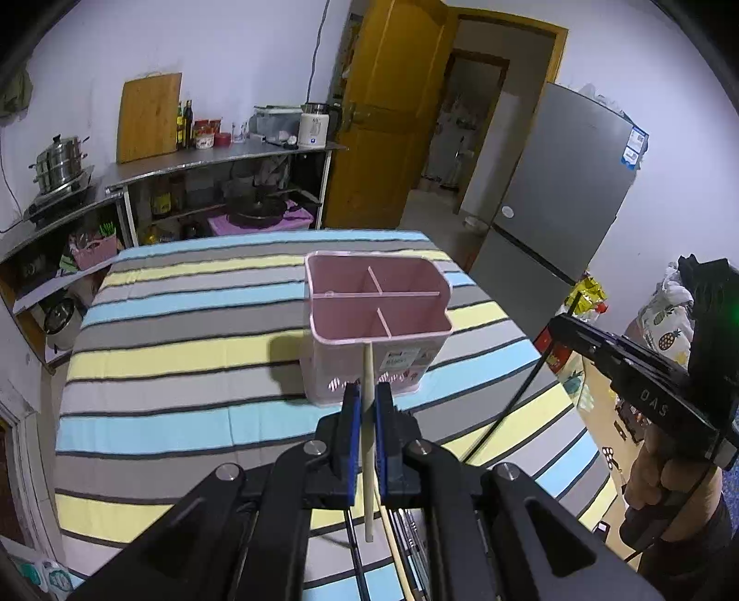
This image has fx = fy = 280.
**Question:** I'm wondering how far the point at (x=207, y=203) is from the point at (x=569, y=183). Answer in inches. No need to be exact. Answer in a sentence.
**Answer:** Going straight from the point at (x=569, y=183) to the point at (x=207, y=203) covers 68 in.

**Question:** Of the pale chopstick at (x=368, y=444) and the striped cloth at (x=185, y=370), which has the smaller depth? Answer in a sentence.
**Answer:** Measured from the camera, the closer of the pale chopstick at (x=368, y=444) and the striped cloth at (x=185, y=370) is the pale chopstick.

**Question:** Depth order question: does the pink caddy at (x=377, y=315) come after the point at (x=207, y=203) going away from the camera? (Y/N)
**Answer:** N

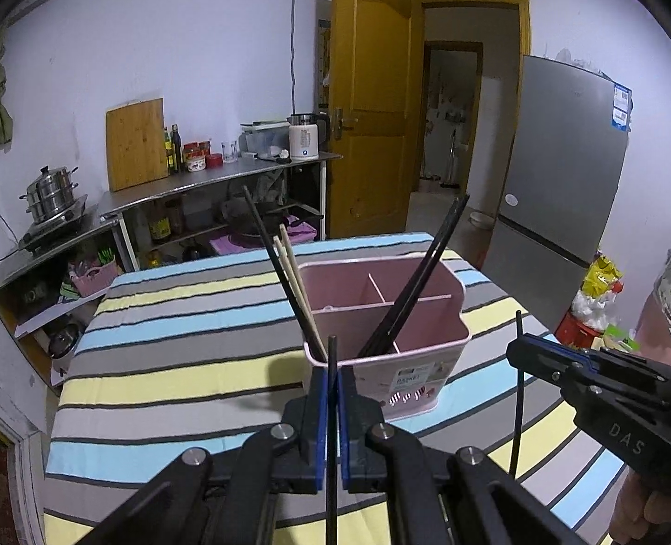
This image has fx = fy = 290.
**Question:** I'm wondering how far the steel counter at (x=223, y=179) is from the pink divided utensil basket at (x=428, y=381). Answer in inches. No need to be exact. Answer in a sentence.
**Answer:** Going straight from the pink divided utensil basket at (x=428, y=381) to the steel counter at (x=223, y=179) covers 44 in.

**Question:** Of the yellow door at (x=367, y=97) and the point at (x=240, y=77), which has the smaller depth? Answer in a sentence.
**Answer:** Measured from the camera, the closer of the yellow door at (x=367, y=97) and the point at (x=240, y=77) is the point at (x=240, y=77).

**Question:** Depth order question: does the pink divided utensil basket at (x=428, y=381) come after the striped tablecloth at (x=172, y=353) going away from the camera? (Y/N)
**Answer:** N

